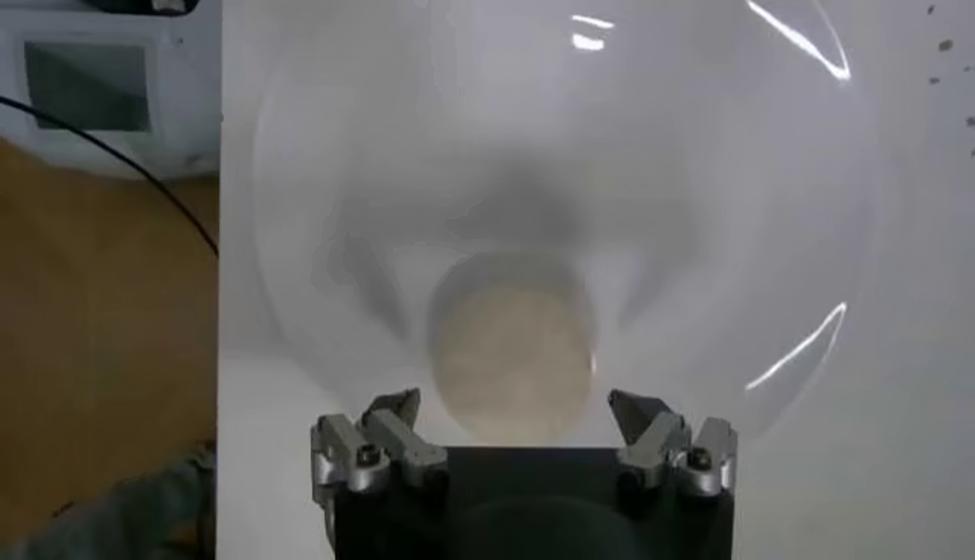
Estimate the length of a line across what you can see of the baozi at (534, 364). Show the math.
Actual size ≈ 8.3 cm
Opposite edges: (433, 364), (590, 364)
Size in the image = 590 - 433 = 157 px
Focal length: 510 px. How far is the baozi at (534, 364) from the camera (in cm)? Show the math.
Distance from the camera = focal length * actual size / size in the image = 510 * 8.3 / 157 = 27.0 cm
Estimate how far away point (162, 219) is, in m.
1.00
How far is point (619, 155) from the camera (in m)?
0.27
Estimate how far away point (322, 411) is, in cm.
27.3
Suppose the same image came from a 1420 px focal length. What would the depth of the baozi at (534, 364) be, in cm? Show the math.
Distance from the camera = focal length * actual size / size in the image = 1420 * 8.3 / 157 = 75.1 cm
